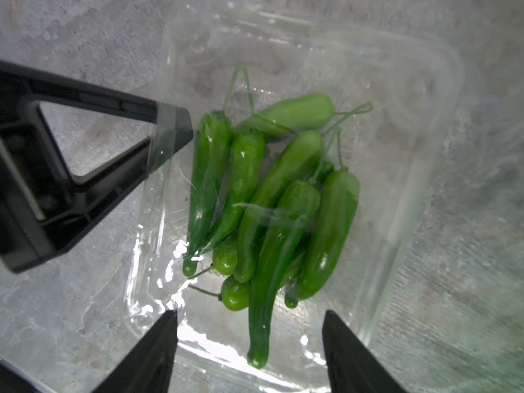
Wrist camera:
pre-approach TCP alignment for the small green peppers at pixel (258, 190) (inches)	0.0 right and 1.2 up
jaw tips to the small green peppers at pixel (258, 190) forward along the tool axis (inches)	2.3
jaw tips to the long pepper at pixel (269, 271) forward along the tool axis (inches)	1.4
